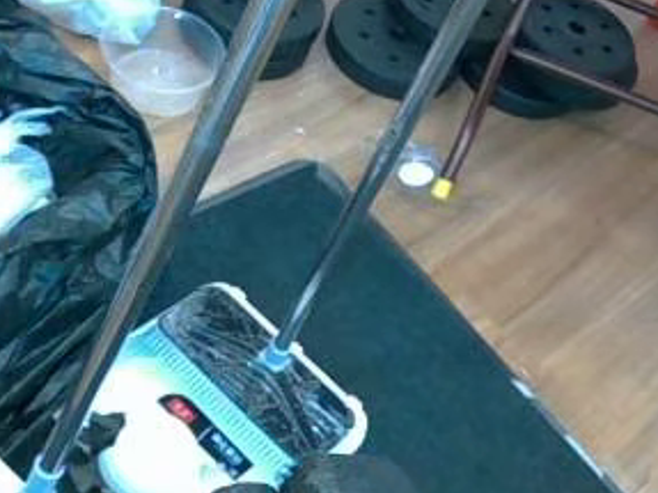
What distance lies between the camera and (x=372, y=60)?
4.477 ft

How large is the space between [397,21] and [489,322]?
498mm

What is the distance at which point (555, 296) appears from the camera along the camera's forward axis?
1.259 m

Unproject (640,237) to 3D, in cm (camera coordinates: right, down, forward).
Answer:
(44.6, -0.9, 138.3)

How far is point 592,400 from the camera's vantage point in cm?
117.3

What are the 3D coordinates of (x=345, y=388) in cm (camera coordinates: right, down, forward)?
(1.8, 16.4, 105.4)

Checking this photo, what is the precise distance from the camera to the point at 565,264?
129.9 cm

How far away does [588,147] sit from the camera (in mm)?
1459

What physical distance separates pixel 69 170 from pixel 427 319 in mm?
483

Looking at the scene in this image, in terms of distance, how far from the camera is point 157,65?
1254 mm

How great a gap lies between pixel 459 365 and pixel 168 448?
38.9 cm

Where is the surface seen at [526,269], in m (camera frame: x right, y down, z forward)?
(0.262, 0.034, 1.269)

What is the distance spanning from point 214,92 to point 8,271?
0.370m

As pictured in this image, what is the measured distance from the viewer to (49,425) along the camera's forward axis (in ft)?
2.833

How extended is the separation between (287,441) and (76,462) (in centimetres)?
21.2

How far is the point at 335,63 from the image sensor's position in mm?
1382

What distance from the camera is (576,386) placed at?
46.43 inches

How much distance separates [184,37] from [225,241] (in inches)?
12.97
